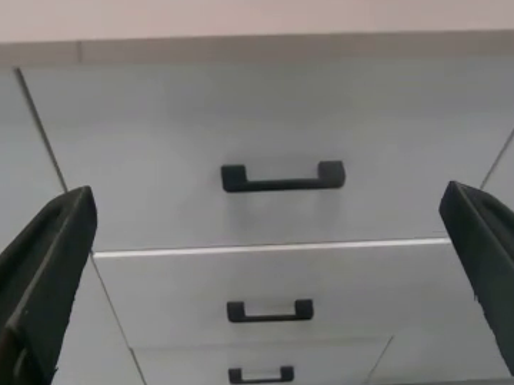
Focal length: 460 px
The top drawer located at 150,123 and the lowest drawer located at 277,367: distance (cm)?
50
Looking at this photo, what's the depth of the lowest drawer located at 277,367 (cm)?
71
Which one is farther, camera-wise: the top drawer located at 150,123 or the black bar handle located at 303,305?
black bar handle
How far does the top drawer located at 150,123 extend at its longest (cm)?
34
